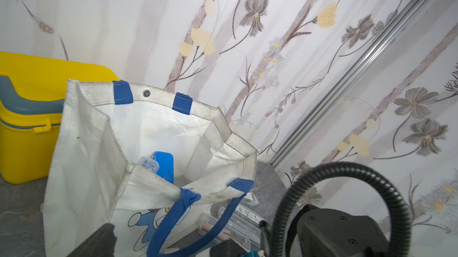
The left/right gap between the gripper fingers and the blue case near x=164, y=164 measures 9 centimeters to the left.
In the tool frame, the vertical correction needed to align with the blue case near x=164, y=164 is 16 centimeters down.
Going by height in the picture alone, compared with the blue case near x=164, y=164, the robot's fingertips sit lower.
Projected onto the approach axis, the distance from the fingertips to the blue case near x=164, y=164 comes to 26 centimeters.
